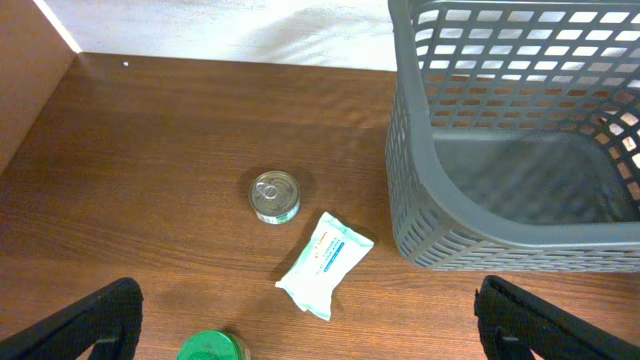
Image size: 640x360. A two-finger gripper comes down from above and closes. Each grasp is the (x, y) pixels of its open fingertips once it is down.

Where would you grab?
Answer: [[247, 208], [304, 194]]

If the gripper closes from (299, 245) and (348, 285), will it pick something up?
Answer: Yes

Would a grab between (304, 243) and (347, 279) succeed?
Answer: Yes

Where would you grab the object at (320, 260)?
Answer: [[298, 248], [350, 282]]

